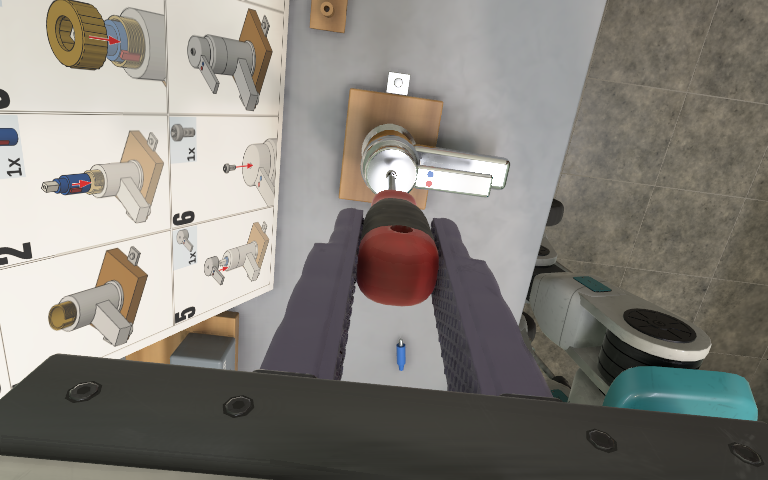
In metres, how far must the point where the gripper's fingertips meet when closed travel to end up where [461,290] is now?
0.074

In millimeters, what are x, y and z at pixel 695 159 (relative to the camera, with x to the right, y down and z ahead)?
(957, -247, 1349)

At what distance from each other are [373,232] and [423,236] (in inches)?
0.75

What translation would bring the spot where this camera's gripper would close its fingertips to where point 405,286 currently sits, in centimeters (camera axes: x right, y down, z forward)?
(0.3, 1.9, -4.5)

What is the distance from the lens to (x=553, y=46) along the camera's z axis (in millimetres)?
461

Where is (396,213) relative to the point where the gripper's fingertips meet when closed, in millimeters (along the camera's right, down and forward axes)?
(0, -10, -18)

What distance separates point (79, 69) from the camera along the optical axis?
11.75 inches

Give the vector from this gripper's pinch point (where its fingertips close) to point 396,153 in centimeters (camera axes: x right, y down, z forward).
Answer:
(0.5, -6.9, 14.7)

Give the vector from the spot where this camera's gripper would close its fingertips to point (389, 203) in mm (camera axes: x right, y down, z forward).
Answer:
(-3, -16, -1)

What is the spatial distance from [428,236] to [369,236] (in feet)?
0.076

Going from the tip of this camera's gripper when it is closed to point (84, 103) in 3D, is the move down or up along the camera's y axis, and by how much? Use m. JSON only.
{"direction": "up", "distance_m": 0.094}

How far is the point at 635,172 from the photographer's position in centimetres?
136.2

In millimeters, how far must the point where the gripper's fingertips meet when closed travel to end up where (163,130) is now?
260

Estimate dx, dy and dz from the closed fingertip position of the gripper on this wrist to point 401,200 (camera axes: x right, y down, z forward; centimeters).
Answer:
(0.3, -1.8, 1.2)

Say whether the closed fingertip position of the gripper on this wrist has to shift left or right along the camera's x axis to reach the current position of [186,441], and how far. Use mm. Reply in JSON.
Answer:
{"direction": "left", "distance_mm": 33}

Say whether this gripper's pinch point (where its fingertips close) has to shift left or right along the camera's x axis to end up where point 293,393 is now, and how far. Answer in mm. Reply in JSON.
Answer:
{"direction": "left", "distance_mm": 20}

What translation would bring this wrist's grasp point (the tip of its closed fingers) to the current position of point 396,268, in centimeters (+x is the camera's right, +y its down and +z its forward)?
(-0.1, 1.2, -4.8)

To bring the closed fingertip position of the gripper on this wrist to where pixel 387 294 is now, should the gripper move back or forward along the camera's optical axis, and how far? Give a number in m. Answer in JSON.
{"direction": "back", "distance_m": 0.044}

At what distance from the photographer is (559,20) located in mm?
453

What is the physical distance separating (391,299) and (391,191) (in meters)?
0.093
